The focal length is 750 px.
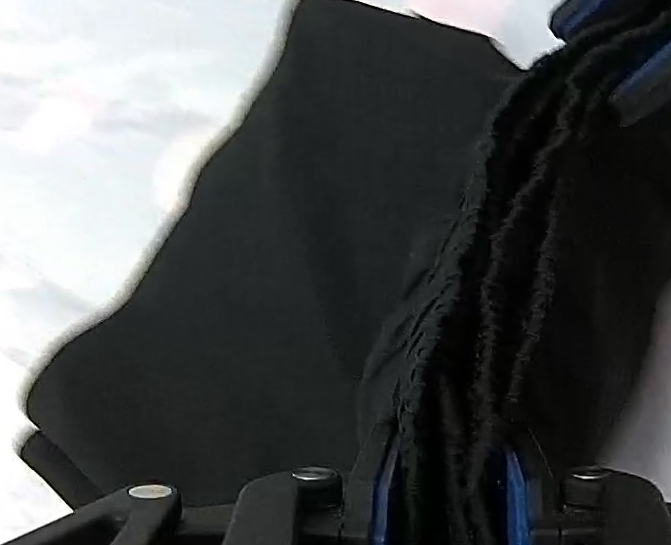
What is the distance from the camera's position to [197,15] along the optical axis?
472 millimetres

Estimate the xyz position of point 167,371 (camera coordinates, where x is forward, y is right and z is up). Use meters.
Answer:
(0.311, -0.073, -0.042)

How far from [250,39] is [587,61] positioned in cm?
29.8

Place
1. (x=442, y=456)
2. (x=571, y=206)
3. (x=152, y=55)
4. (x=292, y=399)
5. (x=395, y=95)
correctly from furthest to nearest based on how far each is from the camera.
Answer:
(x=152, y=55) → (x=395, y=95) → (x=292, y=399) → (x=571, y=206) → (x=442, y=456)

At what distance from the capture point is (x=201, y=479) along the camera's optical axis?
0.285 meters

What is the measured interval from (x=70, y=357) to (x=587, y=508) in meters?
0.280

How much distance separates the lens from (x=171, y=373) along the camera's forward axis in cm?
31.0

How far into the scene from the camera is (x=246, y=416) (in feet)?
0.958

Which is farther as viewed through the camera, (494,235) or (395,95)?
(395,95)

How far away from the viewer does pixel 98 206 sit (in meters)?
0.401

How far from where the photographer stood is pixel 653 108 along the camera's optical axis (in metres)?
0.183

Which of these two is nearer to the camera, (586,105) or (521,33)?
(586,105)

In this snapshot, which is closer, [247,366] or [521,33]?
[247,366]

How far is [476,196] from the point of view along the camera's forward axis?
171 millimetres

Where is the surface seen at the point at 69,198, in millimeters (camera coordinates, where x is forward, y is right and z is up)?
(412, -157, 42)

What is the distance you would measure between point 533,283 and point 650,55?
7.3cm

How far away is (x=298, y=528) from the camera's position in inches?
3.74

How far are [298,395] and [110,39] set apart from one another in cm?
32.5

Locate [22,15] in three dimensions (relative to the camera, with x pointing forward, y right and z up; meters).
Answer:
(0.557, -0.271, 0.209)

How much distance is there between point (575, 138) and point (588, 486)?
0.333ft

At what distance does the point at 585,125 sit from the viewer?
0.179 meters

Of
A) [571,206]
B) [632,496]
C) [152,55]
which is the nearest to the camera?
[632,496]

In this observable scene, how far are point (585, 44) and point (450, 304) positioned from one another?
0.084m
